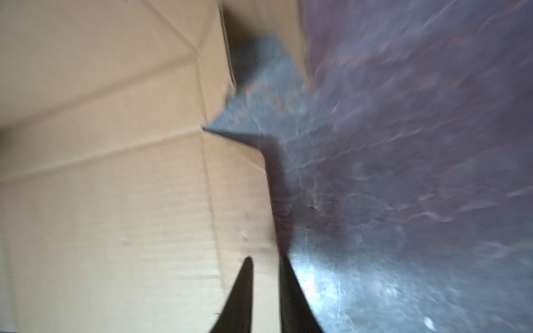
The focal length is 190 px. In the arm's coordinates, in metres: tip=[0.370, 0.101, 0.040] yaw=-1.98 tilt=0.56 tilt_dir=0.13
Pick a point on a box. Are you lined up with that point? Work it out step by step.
Box: pixel (135, 213)
Spot straight below the gripper: (277, 246)
Offset right in the picture ≈ -0.118 m
Offset up in the picture ≈ 0.011 m
Picture right, in the arm's axes = (cos(yaw), sin(yaw)) = (cos(-1.98), sin(-1.98)) = (-0.398, -0.917)
Picture up, in the arm's axes = (-sin(yaw), cos(yaw)) = (0.917, -0.398)
Move = offset right * picture right + offset up * picture up = -0.118 * (-0.398, -0.917) + 0.011 * (0.917, -0.398) = (0.057, 0.104) m
Goal = tip + move = (0.370, 0.101) + (0.057, 0.104) = (0.427, 0.205) m
Distance to move = sqrt(0.057^2 + 0.104^2) = 0.119 m
Lined up (within 0.02 m)? 0.119 >= 0.02, so no
